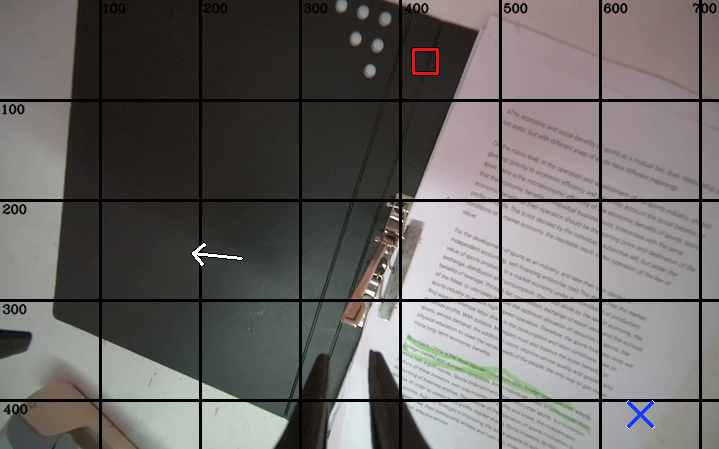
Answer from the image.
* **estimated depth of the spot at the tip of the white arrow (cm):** 21.1
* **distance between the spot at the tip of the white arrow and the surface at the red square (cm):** 22.3
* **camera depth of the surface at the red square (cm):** 16.6
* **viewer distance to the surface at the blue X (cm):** 18.4
